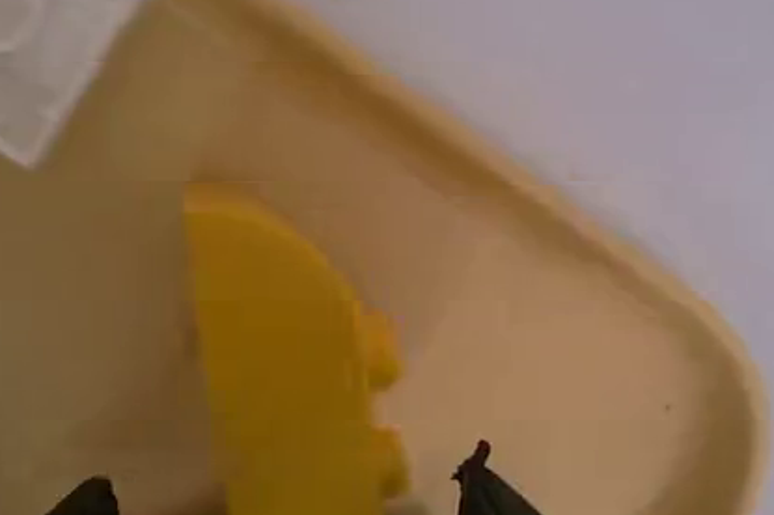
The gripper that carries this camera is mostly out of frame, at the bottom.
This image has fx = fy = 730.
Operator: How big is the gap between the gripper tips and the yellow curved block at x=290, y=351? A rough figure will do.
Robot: About 2 centimeters straight-line.
